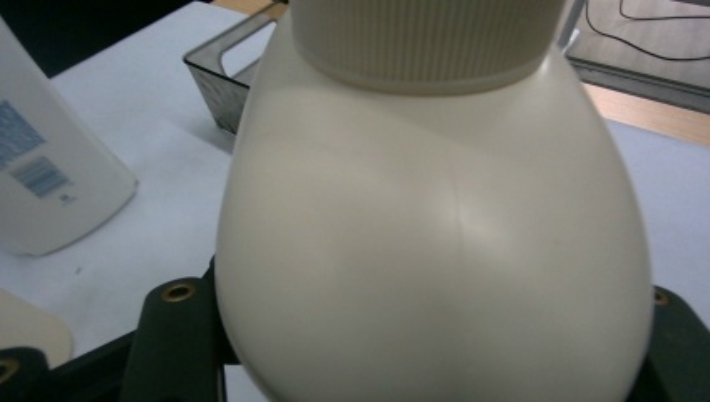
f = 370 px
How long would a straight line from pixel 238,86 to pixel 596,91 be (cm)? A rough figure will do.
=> 38
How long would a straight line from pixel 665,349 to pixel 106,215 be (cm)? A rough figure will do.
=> 36
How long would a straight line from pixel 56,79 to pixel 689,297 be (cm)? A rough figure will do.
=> 66
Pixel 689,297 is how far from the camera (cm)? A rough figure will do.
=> 24
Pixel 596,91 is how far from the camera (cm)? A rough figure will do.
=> 41
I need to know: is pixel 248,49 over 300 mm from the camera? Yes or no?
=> Yes
